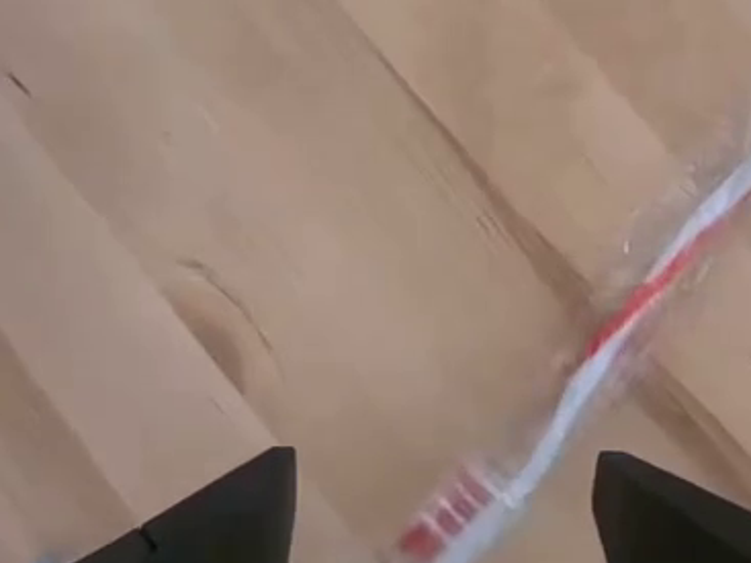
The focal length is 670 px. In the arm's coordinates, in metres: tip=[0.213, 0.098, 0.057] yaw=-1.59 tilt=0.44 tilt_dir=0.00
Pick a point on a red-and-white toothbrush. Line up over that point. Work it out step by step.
Red-and-white toothbrush: pixel (606, 367)
Spot straight below the gripper: (435, 450)
Gap right in the picture ≈ 0.048 m
Gap up in the picture ≈ 0.023 m
Picture right, in the arm's axes = (cos(yaw), sin(yaw)) = (cos(-1.59), sin(-1.59)) = (-0.019, -1.000)
Picture up, in the arm's axes = (-sin(yaw), cos(yaw)) = (1.000, -0.019)
Move = gap right * picture right + gap up * picture up = 0.048 * (-0.019, -1.000) + 0.023 * (1.000, -0.019) = (0.022, -0.048) m
Target = tip + move = (0.213, 0.098) + (0.022, -0.048) = (0.235, 0.050) m
Length of the move = sqrt(0.022^2 + (-0.048)^2) = 0.053 m
Lined up already (within 0.02 m)? 0.053 >= 0.02, so no
